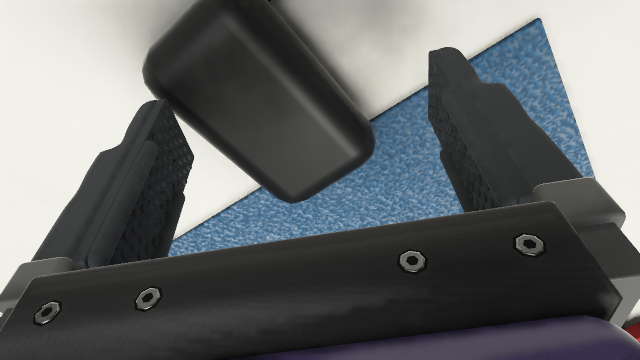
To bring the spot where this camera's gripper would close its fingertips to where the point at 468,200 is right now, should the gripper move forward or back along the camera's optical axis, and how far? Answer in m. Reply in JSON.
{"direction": "back", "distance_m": 0.038}

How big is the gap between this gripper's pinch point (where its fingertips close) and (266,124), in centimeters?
2.8

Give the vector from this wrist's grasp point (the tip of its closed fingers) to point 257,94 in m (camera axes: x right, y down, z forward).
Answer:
(-0.019, -0.008, 0.013)

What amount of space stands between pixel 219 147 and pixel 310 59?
0.190 ft

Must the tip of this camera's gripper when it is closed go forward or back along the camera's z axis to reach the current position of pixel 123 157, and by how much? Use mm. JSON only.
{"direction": "back", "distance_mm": 33}

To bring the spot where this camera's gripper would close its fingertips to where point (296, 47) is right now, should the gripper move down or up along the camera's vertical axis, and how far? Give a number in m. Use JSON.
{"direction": "up", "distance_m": 0.026}

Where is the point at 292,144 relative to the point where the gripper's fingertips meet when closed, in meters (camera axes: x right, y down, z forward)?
(-0.006, 0.011, 0.030)

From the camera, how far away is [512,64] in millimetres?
190

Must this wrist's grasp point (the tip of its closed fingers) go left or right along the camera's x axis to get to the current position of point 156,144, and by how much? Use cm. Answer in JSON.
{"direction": "left", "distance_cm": 4.5}

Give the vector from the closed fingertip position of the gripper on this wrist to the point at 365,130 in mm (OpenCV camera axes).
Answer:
(28, 4, 35)

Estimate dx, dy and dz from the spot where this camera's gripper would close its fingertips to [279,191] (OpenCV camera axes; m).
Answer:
(-0.013, 0.033, 0.049)

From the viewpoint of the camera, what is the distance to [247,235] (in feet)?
0.852

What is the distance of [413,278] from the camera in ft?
0.196

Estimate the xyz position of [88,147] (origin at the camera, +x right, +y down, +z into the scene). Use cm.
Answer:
(-12.4, -1.7, 21.4)

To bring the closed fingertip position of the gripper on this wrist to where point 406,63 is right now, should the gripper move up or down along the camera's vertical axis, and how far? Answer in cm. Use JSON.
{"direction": "up", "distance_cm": 2.9}

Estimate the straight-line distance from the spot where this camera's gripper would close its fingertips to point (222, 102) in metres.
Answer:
0.037

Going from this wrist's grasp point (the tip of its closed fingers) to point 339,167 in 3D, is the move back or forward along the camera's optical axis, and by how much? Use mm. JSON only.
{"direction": "forward", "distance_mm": 40}

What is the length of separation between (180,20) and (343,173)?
0.318ft

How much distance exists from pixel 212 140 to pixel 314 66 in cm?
5.7

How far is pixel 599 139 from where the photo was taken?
0.739ft
